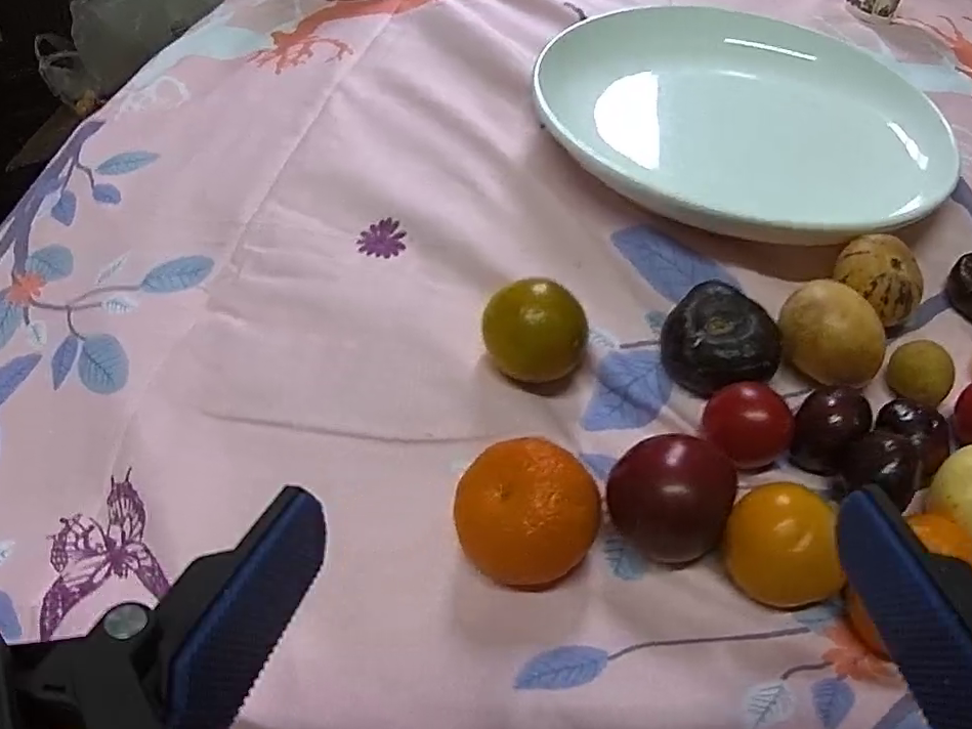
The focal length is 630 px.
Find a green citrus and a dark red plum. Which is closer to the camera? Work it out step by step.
Green citrus: pixel (534, 330), depth ≈ 22.1 cm
Dark red plum: pixel (672, 496), depth ≈ 17.6 cm
Compare the depths: 17.6 < 22.1
Closer: dark red plum
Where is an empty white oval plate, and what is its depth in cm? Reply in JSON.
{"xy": [748, 131], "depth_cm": 36.0}
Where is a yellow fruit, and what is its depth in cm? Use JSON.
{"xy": [784, 544], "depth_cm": 16.5}
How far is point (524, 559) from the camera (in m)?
0.17
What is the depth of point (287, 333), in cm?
25.2
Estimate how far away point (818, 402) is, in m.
0.21
